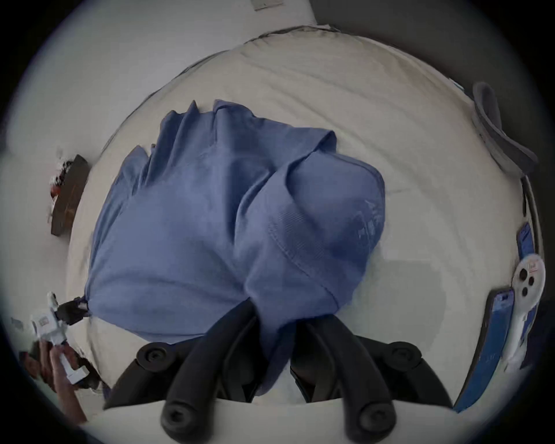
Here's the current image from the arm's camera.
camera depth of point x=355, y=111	15.8 centimetres.
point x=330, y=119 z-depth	16.1 centimetres.
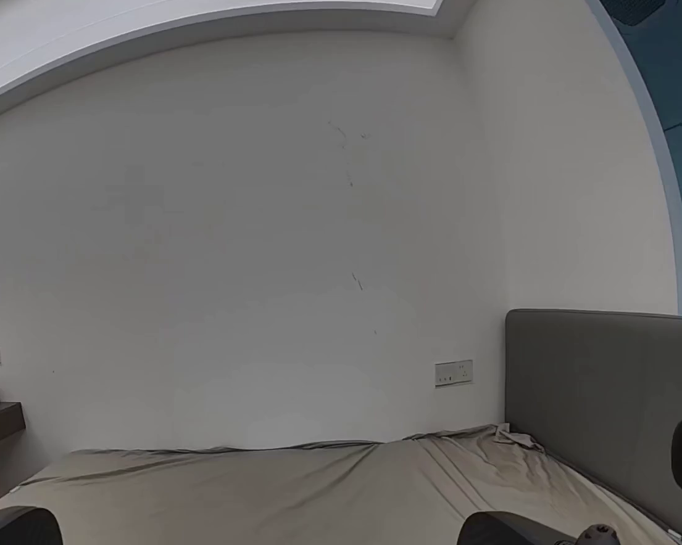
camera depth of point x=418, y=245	143.7 centimetres.
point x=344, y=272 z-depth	137.8 centimetres.
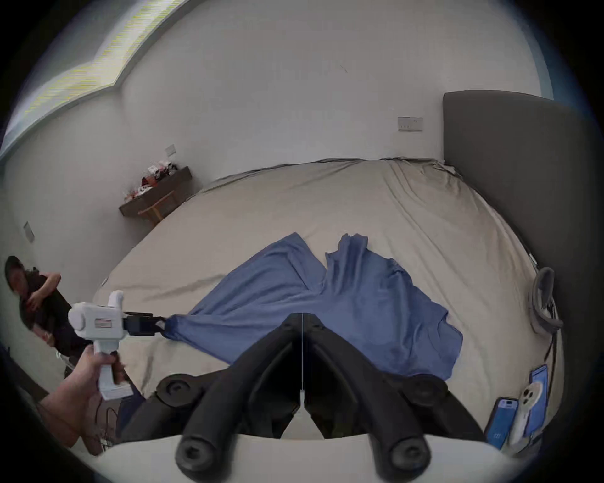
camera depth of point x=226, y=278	48.1 centimetres.
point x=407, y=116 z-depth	85.4 centimetres.
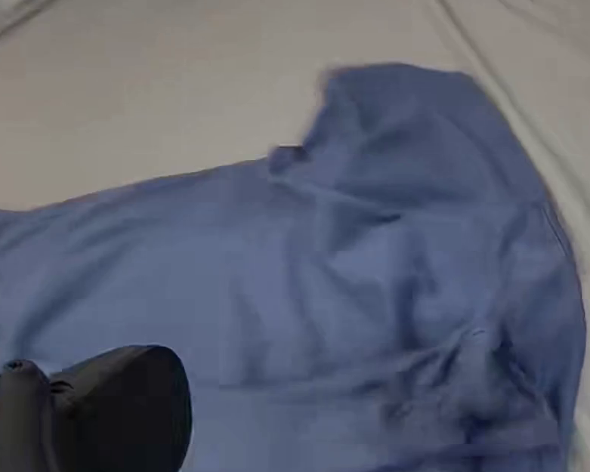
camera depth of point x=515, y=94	33.1 centimetres.
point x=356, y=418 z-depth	25.0 centimetres.
